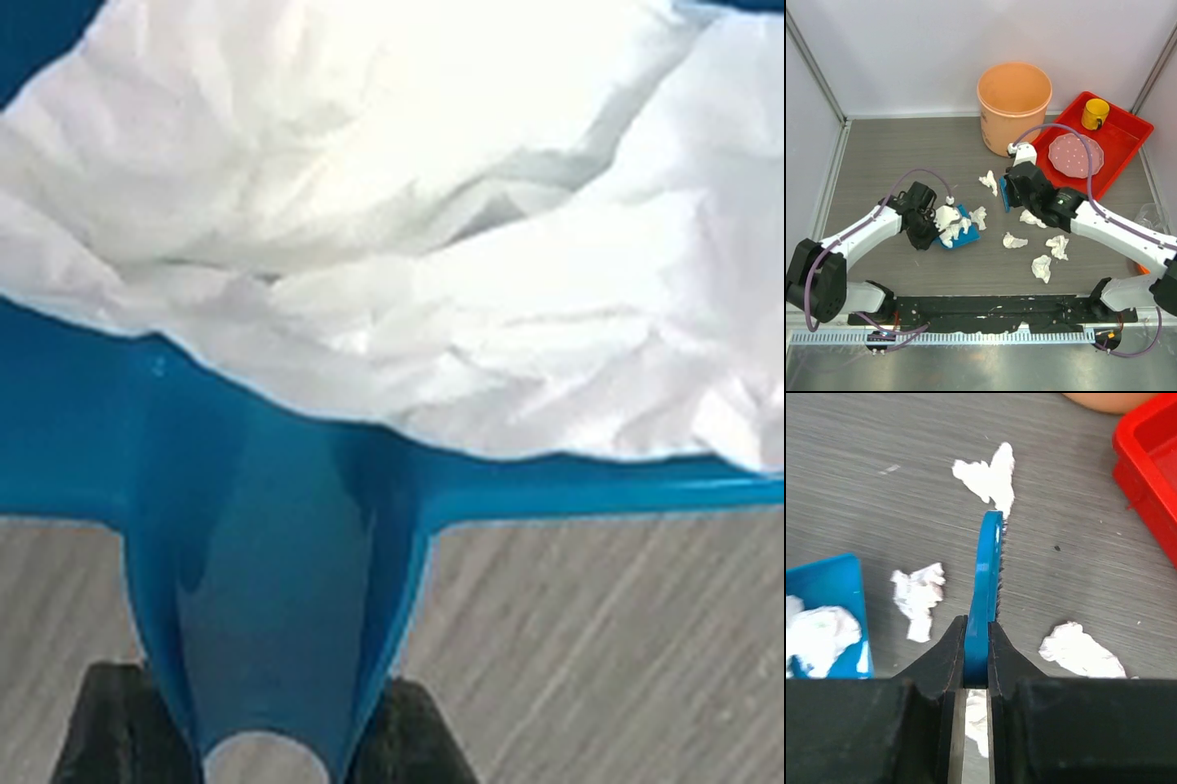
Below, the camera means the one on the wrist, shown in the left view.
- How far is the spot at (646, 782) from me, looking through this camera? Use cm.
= 19.4
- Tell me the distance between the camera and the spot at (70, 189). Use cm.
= 8.5
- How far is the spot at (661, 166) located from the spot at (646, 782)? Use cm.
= 12.2
